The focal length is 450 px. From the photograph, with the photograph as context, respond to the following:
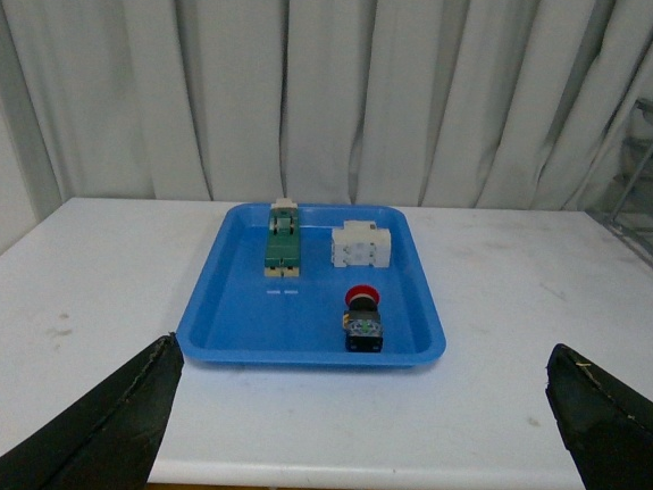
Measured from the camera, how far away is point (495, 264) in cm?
62.5

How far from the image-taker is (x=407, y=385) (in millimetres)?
434

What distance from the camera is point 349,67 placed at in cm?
61.8

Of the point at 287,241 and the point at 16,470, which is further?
the point at 287,241

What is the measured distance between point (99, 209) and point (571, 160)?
29.57 inches

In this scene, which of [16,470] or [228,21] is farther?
[228,21]

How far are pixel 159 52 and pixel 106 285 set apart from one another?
321 millimetres

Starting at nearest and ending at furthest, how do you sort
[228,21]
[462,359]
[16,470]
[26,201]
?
1. [16,470]
2. [462,359]
3. [228,21]
4. [26,201]

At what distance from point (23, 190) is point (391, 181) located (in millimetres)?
556

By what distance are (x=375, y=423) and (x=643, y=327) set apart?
351 millimetres

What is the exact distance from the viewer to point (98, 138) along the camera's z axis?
68.2 cm

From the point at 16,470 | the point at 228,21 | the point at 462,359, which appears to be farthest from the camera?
the point at 228,21

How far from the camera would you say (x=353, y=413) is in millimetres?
404

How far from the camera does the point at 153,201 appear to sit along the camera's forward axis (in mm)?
757

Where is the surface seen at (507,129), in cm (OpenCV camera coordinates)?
(26.5, -17.0, 66.8)

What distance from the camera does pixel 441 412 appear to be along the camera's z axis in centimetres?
41.0

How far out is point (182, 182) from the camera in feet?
2.370

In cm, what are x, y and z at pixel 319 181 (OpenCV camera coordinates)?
(-1.1, -10.2, 72.5)

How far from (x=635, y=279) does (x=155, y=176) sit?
2.336ft

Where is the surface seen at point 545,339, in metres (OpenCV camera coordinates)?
(0.240, 0.103, 0.501)

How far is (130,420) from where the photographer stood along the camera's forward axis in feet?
0.254

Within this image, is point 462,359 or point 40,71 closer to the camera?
point 462,359

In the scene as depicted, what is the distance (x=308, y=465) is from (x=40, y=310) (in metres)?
0.363
